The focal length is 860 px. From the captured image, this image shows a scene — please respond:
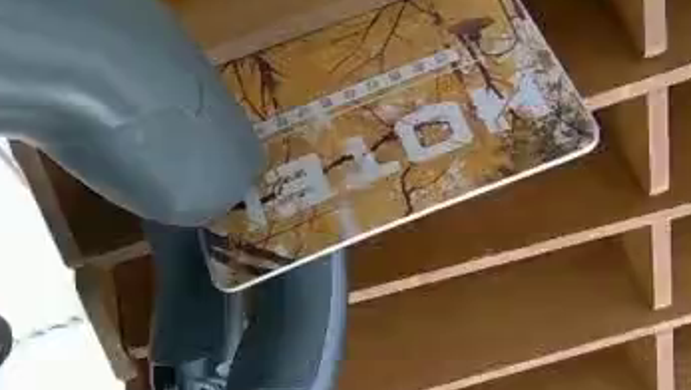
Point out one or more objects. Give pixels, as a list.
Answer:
- card (393, 126)

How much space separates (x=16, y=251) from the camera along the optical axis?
0.707 ft

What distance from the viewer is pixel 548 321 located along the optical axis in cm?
17.9

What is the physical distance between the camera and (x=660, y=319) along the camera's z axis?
0.583 ft

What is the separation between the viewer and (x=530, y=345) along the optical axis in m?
0.177

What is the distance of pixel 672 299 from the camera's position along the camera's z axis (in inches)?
7.07
